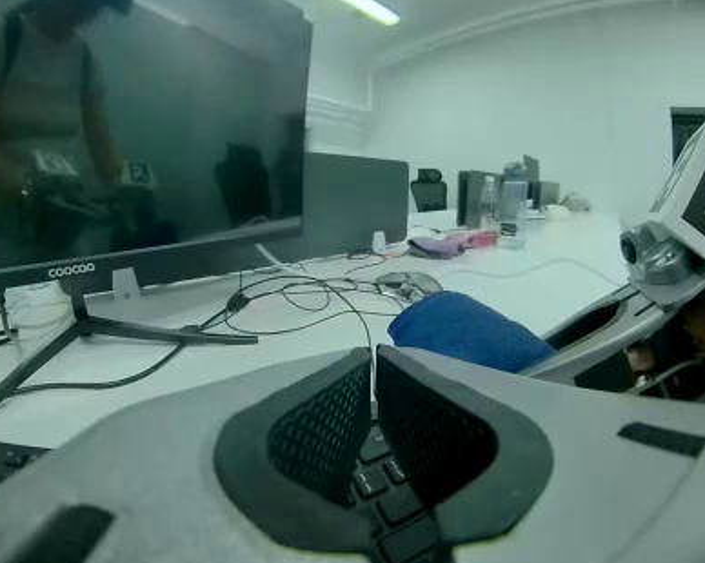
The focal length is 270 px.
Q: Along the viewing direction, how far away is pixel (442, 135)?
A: 116.7 in
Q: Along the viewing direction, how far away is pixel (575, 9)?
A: 51.1 in
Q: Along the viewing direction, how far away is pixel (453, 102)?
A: 107.3 in
